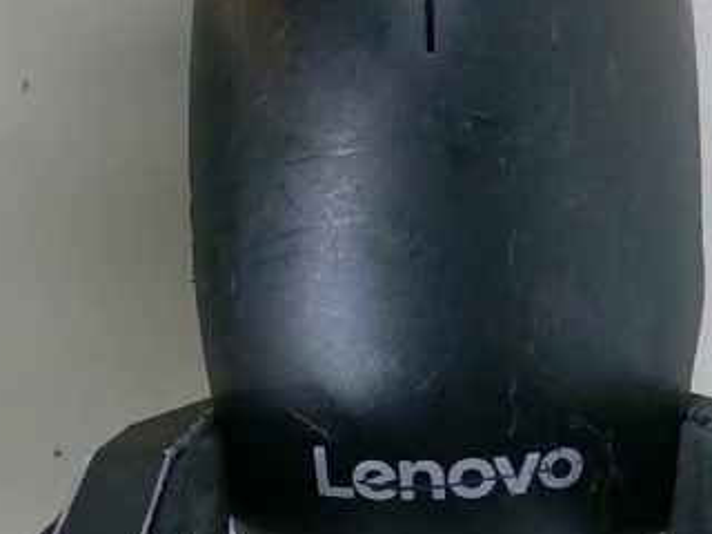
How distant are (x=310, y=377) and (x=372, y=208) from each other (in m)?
0.017

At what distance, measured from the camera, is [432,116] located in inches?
3.29

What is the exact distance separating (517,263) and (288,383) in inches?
0.97

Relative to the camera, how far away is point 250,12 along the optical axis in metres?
0.092

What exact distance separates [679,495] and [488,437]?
24mm

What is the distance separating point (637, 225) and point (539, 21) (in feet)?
0.072

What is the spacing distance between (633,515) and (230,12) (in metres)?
0.066

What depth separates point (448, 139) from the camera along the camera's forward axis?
0.274 feet

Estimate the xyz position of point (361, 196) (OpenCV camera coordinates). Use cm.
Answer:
(0.1, -0.6, 8.3)

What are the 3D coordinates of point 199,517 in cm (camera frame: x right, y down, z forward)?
(-1.5, 2.4, 8.1)

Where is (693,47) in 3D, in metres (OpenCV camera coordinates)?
(0.039, -0.025, 0.102)

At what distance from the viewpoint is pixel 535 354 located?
8.1cm

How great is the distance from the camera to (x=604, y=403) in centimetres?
8.3

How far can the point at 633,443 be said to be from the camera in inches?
3.32

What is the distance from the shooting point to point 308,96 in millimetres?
87

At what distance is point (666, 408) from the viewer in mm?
87

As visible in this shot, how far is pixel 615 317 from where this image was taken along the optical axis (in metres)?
0.084

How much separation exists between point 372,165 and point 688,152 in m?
0.037
